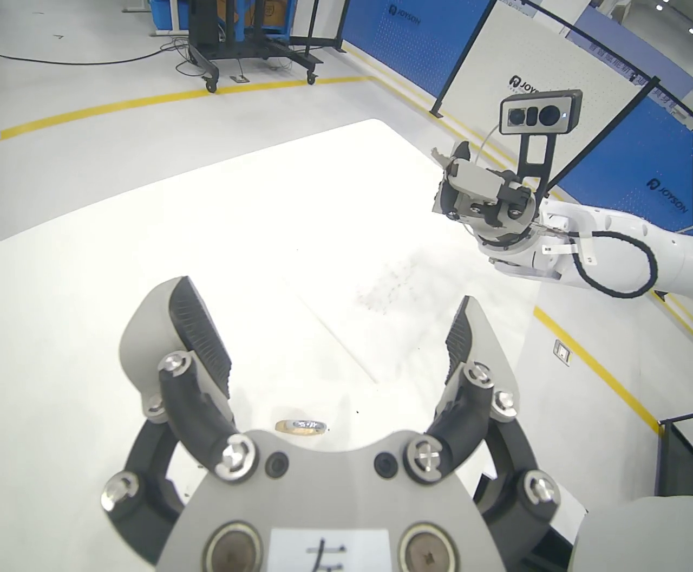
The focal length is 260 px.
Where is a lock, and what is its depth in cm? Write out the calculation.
Pixel: (301, 426)
Edges: (275, 427), (327, 427)
Size in pixels = 327 − 275 = 52 px
Actual size ≈ 5.5 cm
Depth = focal length × actual size / size in pixels = 260 × 5.5 / 52 = 27.5 cm
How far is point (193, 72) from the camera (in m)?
1.939
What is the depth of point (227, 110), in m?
1.761
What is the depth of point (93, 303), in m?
0.269
